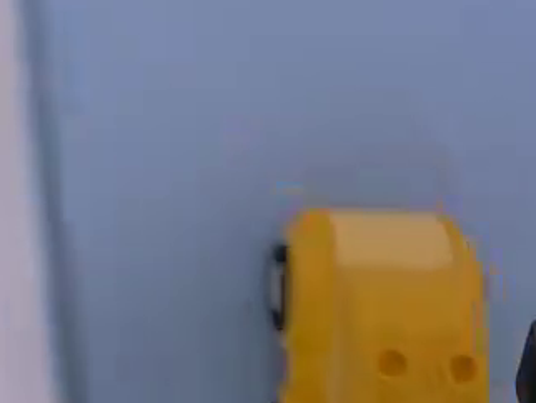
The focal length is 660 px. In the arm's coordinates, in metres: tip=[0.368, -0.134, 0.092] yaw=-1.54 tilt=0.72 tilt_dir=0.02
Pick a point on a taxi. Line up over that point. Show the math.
Taxi: pixel (388, 367)
Spot straight below the gripper: (201, 327)
Gap right in the picture ≈ 0.046 m
Gap up in the picture ≈ -0.007 m
Picture right, in the arm's axes = (cos(yaw), sin(yaw)) = (cos(-1.54), sin(-1.54)) = (0.031, -1.000)
Picture up, in the arm's axes = (-sin(yaw), cos(yaw)) = (1.000, 0.031)
Move = gap right · picture right + gap up · picture up = 0.046 · (0.031, -1.000) + (-0.007) · (1.000, 0.031) = (-0.006, -0.046) m
Target = tip + move = (0.368, -0.134) + (-0.006, -0.046) = (0.362, -0.180) m
Distance to move = √((-0.006)² + (-0.046)²) = 0.046 m
Already lined up (within 0.02 m)? 0.046 ≥ 0.02, so no
